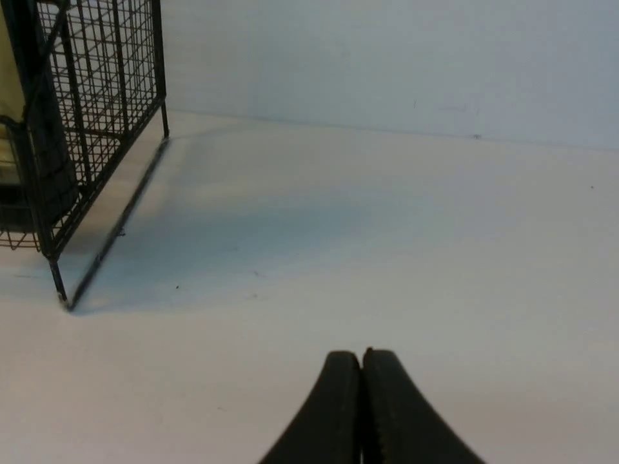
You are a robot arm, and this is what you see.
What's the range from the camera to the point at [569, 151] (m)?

~0.582 m.

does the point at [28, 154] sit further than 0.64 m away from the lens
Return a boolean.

False

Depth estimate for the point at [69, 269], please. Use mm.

~371 mm.

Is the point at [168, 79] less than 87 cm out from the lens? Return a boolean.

True

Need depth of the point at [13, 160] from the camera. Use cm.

~30.1 cm.

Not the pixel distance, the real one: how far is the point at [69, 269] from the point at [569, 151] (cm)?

~47.4 cm.

